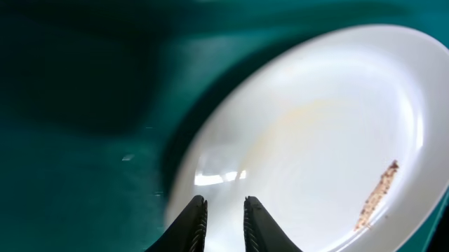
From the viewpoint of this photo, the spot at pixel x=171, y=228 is 66 millimetres away.
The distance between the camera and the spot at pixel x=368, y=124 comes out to 143 millimetres.
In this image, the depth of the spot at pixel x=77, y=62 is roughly 87 millimetres.
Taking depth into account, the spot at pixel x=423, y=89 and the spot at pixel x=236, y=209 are 138 millimetres apart.
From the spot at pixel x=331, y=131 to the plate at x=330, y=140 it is 7 millimetres.
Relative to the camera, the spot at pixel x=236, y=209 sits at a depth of 137 millimetres.
